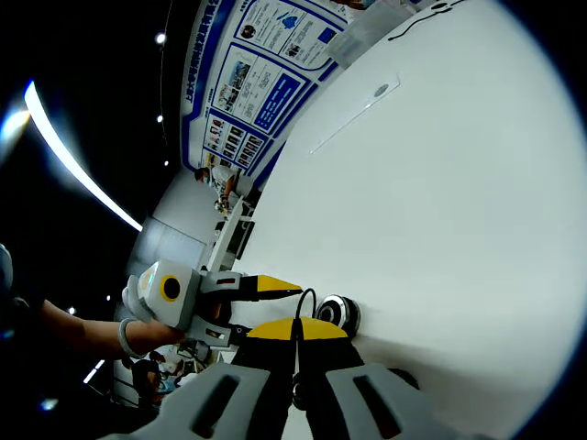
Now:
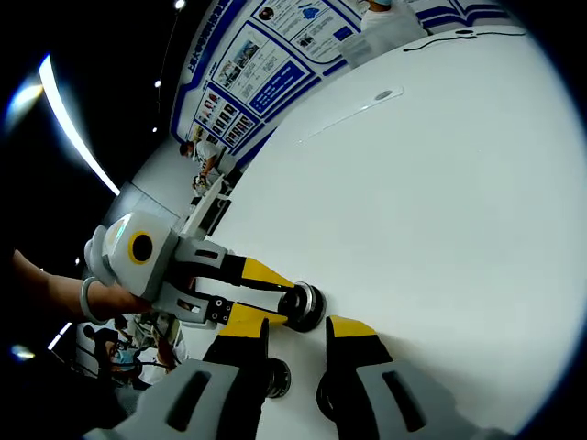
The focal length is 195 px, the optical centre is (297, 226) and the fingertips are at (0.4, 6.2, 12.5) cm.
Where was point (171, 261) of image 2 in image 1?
[197, 295]
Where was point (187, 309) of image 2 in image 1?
[214, 336]
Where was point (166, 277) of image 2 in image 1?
[195, 310]
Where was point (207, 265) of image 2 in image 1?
[229, 289]
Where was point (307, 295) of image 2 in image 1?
[341, 307]
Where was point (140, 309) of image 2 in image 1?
[177, 339]
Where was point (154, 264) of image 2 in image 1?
[184, 299]
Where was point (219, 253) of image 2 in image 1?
[236, 278]
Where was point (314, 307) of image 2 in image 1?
[348, 318]
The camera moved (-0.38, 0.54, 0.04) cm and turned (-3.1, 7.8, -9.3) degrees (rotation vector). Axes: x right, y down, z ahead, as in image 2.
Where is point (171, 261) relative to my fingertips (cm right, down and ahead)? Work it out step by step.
Same point in image 1: (197, 295)
Lens distortion: too large to triangulate
Estimated depth ≈ 16.0 cm
Right of the camera ≈ -12.4 cm
Down from the camera ≈ 3.4 cm
From the fingertips = (right, down, depth) − fingertips = (-12.4, 3.4, 16.0) − (0.4, 6.2, 12.5) = (-12.8, -2.8, 3.5) cm
Between the fingers? no
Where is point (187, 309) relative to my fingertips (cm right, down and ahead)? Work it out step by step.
Same point in image 1: (214, 336)
Lens distortion: too large to triangulate
Estimated depth ≈ 14.3 cm
Right of the camera ≈ -9.8 cm
Down from the camera ≈ 7.4 cm
From the fingertips = (right, down, depth) − fingertips = (-9.8, 7.4, 14.3) − (0.4, 6.2, 12.5) = (-10.2, 1.2, 1.8) cm
Between the fingers? no
